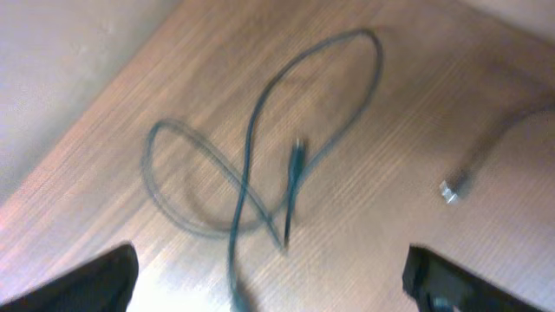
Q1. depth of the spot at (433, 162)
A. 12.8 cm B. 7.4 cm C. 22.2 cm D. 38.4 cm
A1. C

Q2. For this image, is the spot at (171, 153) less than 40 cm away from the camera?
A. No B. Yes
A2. B

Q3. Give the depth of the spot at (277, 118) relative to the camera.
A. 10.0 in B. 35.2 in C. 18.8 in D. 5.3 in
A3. A

